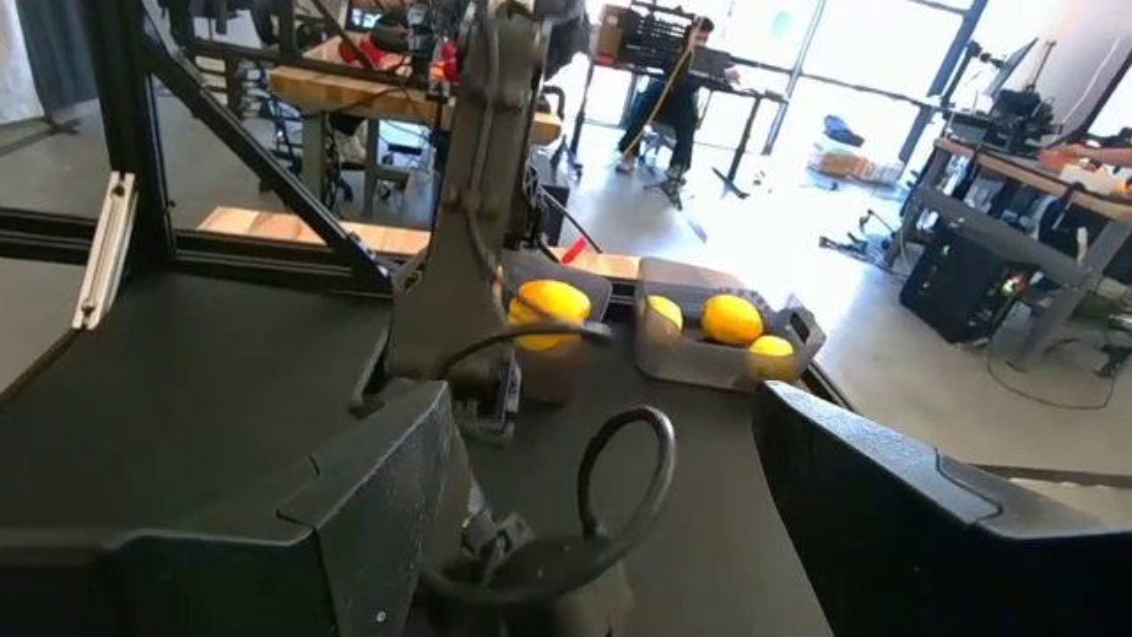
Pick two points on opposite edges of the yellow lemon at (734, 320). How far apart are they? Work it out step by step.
Physical size ≈ 7.0 cm
Edges: (702, 314), (763, 326)
Size in pixels = √((763 - 702)² + (326 - 314)²) = 62 px
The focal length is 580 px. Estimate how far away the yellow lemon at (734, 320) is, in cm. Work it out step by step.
Distance from the camera = focal length × physical size / size in pixels = 580 × 7.0 / 62 = 65.5 cm
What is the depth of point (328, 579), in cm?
6.0
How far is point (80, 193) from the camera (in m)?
2.419
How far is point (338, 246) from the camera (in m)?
0.623
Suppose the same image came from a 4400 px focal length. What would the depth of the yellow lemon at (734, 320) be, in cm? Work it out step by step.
Distance from the camera = focal length × physical size / size in pixels = 4400 × 7.0 / 62 = 496.8 cm
